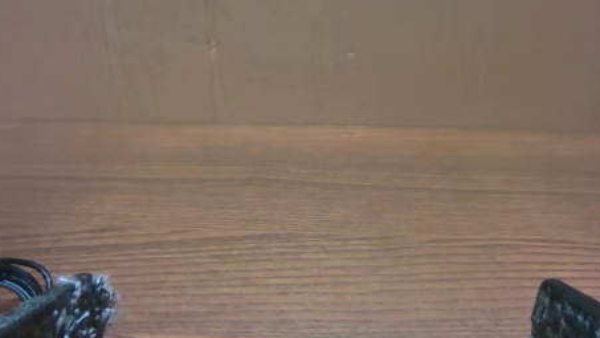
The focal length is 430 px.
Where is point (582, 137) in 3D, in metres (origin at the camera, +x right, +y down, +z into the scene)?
(0.407, -0.045, 0.590)

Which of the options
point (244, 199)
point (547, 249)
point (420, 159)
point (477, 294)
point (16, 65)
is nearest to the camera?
point (477, 294)

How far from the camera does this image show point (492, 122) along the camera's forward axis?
2.027 feet

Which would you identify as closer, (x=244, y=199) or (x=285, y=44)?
(x=244, y=199)

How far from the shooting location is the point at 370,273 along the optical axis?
36.4 cm

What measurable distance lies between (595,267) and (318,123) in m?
0.39

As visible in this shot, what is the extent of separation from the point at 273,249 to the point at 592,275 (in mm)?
276

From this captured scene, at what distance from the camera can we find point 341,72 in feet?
1.97

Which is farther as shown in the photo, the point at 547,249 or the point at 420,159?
the point at 420,159

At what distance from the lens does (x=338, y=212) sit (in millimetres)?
443

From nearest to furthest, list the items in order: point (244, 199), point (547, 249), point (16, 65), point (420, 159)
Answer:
1. point (547, 249)
2. point (244, 199)
3. point (420, 159)
4. point (16, 65)

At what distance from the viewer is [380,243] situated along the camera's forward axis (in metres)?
0.40

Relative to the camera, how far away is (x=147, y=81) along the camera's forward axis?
24.84 inches

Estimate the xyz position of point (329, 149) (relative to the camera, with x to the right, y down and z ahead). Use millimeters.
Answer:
(40, -27, 569)

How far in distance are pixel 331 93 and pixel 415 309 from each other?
0.36 metres

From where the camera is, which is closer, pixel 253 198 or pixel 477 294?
pixel 477 294

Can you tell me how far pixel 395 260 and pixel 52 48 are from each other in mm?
557

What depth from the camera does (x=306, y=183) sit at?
49.5cm

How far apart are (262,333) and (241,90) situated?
391 millimetres

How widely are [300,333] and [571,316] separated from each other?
0.842ft

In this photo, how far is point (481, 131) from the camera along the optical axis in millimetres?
608

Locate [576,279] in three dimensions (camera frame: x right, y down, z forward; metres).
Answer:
(0.232, 0.092, 0.350)

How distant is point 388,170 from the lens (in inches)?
20.29
